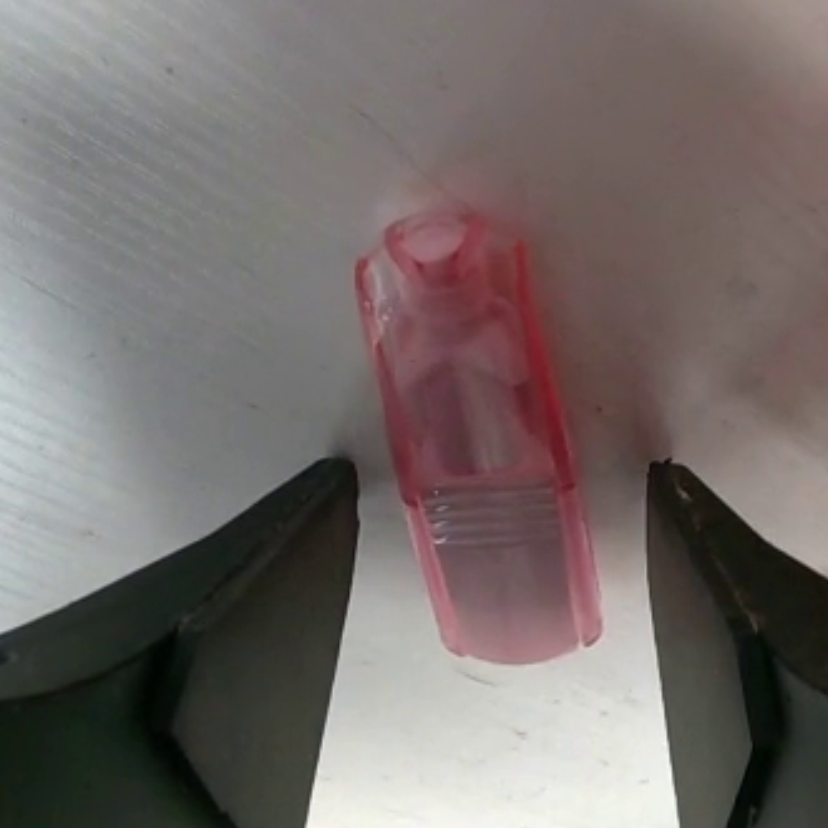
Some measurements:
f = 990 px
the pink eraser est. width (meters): 0.024
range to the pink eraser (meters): 0.129
